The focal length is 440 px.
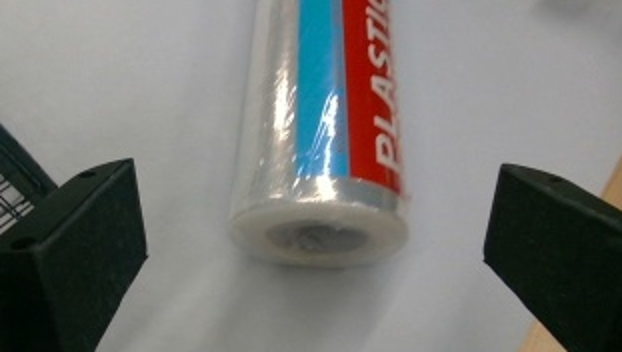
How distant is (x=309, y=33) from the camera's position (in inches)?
6.03

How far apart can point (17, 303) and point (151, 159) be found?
4.85 inches

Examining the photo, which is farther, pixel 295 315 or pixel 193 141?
pixel 193 141

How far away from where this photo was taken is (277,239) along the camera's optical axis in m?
0.143

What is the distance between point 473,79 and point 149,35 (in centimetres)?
16.4

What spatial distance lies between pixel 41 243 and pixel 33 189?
86 millimetres

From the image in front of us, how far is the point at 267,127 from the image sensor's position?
138 millimetres

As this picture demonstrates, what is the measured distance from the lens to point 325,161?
126mm

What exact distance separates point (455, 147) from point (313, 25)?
0.302 feet

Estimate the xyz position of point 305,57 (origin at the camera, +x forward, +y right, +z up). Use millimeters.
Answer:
(147, -2, 40)

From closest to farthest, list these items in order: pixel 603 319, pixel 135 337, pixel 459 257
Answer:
pixel 603 319 < pixel 135 337 < pixel 459 257

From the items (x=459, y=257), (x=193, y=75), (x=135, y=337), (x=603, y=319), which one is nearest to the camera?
(x=603, y=319)

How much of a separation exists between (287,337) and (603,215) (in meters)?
0.111

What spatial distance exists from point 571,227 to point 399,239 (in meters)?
0.063

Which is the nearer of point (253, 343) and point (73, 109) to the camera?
point (253, 343)

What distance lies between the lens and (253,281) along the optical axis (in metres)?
0.163

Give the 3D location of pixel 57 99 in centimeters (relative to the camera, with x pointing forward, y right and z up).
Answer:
(19.0, -11.4, 3.5)

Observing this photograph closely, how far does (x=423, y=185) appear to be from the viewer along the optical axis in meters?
0.194

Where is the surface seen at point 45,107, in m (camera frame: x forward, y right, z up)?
(0.187, -0.118, 0.031)

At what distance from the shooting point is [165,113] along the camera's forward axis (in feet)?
0.637

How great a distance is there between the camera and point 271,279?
16.5 cm

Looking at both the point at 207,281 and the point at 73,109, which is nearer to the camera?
the point at 207,281

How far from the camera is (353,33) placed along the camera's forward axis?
0.502 feet
